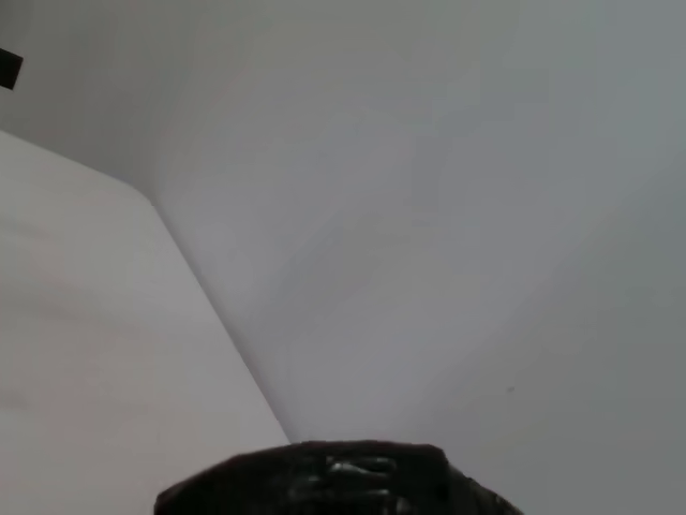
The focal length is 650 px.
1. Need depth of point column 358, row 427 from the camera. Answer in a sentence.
The camera is separated from point column 358, row 427 by 0.479 meters.
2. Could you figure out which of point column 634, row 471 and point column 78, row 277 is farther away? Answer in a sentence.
Between point column 634, row 471 and point column 78, row 277, the object deeper in the scene is point column 78, row 277.
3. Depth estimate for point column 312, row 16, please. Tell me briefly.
The depth of point column 312, row 16 is 0.620 meters.
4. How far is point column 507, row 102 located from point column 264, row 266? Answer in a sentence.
The Euclidean distance from point column 507, row 102 to point column 264, row 266 measures 0.253 meters.
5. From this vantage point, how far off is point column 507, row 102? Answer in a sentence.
The camera sees point column 507, row 102 at a depth of 0.464 meters.
